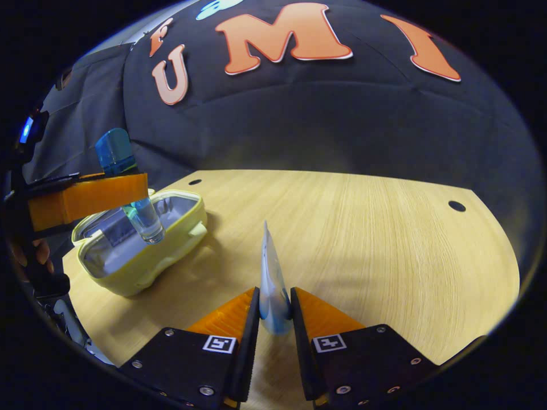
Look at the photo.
1. Please estimate how far the pale wooden table at [361, 228] lies from the spot at [382, 207]. Answer in a sentence.
Between the pale wooden table at [361, 228] and the spot at [382, 207], the distance is 91 millimeters.
2. distance from camera to the pale blue tube at [272, 279]? Answer in a sentence.
The distance from the camera to the pale blue tube at [272, 279] is 116 millimeters.
3. Distance between the pale blue tube at [272, 279] and the suitcase at [145, 267] please
Answer in a sentence.
distance from the pale blue tube at [272, 279] to the suitcase at [145, 267] is roughly 220 millimeters
4. please estimate depth for the suitcase at [145, 267]
Answer in a sentence.
As far as I can tell, the suitcase at [145, 267] is 211 millimeters from the camera.
5. So is the pale wooden table at [361, 228] further from the camera than 200 millimeters, would you say? Yes or no?
yes
6. Distance from camera to the spot at [216, 99] minus distance to the spot at [274, 278]: what is it? Answer in a sentence.
The depth of the spot at [216, 99] exceeds that of the spot at [274, 278] by 359 millimeters.
